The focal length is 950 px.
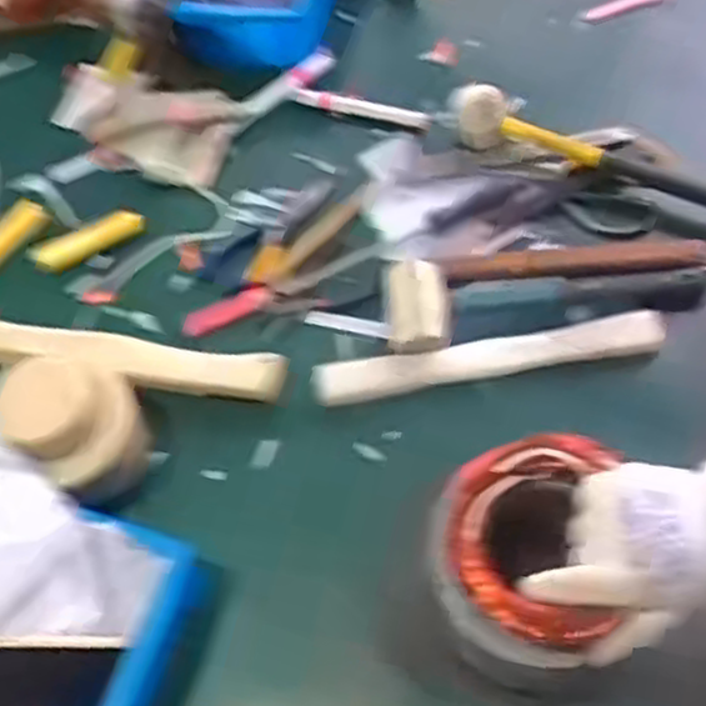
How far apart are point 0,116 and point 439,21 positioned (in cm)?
50.8

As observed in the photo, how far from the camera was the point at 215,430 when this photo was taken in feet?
2.777

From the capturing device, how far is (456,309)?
0.854 m

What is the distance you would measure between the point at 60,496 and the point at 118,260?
0.302 m

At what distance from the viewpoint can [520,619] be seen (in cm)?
56.0

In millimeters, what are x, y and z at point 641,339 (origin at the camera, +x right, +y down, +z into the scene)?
(258, -12, 839)

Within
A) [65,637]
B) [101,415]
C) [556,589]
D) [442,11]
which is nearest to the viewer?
[556,589]

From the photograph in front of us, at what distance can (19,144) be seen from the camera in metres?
1.056

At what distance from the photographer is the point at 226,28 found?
1018mm

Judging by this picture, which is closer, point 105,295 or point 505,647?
point 505,647

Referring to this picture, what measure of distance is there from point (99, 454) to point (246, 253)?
10.68 inches

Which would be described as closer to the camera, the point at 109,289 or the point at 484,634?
the point at 484,634

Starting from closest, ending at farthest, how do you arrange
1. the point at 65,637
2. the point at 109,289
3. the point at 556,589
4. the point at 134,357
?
the point at 556,589 → the point at 65,637 → the point at 134,357 → the point at 109,289

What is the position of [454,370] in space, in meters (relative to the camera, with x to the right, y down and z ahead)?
(0.090, 0.016, 0.843)

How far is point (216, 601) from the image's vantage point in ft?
2.620

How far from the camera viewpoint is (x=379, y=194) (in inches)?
37.62

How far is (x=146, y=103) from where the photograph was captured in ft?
3.412

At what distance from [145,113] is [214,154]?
0.386 ft

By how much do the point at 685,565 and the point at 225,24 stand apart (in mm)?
738

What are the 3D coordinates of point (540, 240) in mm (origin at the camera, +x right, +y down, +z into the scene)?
(180, -108, 907)

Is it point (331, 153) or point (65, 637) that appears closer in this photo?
point (65, 637)

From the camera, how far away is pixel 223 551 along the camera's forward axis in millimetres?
808

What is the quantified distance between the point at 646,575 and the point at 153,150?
0.679 metres
